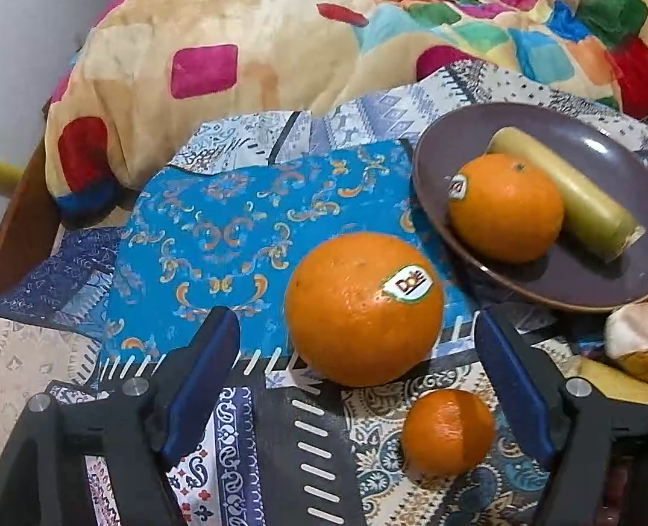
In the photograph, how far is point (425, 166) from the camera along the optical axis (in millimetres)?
221

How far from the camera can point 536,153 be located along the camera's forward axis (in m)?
0.192

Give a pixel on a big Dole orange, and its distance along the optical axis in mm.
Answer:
(363, 308), 129 mm

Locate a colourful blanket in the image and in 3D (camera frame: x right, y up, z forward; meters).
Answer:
[357,25], at (0.043, 0.342, 0.456)

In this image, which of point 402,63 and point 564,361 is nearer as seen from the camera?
point 564,361

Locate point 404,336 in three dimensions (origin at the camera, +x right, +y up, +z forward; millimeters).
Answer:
(28, -27, 130)

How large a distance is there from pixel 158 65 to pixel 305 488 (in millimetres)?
504

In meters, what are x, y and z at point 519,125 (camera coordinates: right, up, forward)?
(0.154, 0.107, 0.249)

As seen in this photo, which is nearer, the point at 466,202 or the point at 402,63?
the point at 466,202

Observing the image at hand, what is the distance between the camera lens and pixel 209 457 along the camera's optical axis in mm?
145

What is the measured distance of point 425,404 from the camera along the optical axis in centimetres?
13.1

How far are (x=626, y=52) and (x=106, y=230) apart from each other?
0.928 m

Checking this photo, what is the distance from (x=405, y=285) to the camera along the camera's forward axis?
13.2 centimetres

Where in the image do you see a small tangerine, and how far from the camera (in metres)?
(448, 432), 0.119 metres

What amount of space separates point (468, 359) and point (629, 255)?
0.128 meters

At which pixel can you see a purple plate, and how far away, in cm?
(598, 152), 22.5 cm

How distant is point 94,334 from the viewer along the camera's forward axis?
307 millimetres

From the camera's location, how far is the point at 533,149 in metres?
0.194

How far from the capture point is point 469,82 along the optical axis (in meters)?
0.343

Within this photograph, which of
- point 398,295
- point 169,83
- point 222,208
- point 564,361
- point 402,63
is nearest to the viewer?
point 398,295

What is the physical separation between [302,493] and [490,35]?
595mm
